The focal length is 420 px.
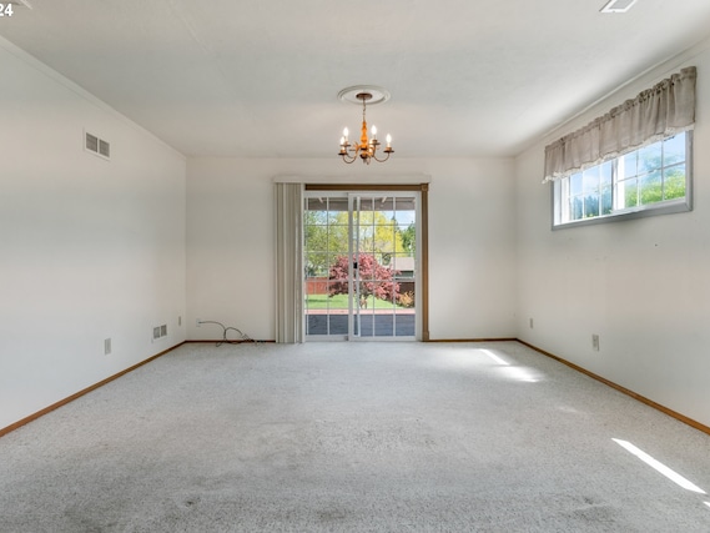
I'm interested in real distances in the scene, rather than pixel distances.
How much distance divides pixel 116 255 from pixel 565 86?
4351mm

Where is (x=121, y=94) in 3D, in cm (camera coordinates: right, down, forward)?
(-199, -147, 359)

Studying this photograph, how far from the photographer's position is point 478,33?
2.66 m

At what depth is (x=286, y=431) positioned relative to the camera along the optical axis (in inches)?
109

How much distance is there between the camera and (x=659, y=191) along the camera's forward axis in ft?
10.6

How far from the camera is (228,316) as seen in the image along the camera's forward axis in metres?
5.81

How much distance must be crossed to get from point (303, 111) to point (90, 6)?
6.30ft

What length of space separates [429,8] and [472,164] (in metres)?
3.71

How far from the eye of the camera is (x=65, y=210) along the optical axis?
10.9 ft

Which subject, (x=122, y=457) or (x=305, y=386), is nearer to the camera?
(x=122, y=457)

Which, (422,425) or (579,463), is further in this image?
(422,425)

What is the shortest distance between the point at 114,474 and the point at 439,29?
3.15 m

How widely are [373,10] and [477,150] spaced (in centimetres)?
343

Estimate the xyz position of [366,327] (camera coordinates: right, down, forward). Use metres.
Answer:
(0.16, 0.86, 5.90)

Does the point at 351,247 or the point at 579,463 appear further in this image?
the point at 351,247

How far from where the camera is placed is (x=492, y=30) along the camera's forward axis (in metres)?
2.63

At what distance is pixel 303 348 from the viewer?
538cm

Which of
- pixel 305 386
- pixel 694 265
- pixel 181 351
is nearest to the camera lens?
pixel 694 265

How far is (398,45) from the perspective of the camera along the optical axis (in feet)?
9.18

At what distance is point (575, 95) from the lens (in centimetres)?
369

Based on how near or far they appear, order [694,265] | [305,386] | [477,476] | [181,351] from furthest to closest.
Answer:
[181,351] → [305,386] → [694,265] → [477,476]

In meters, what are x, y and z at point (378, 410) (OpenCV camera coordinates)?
(0.18, 1.09, 3.19)

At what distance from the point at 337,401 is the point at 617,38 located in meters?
3.23
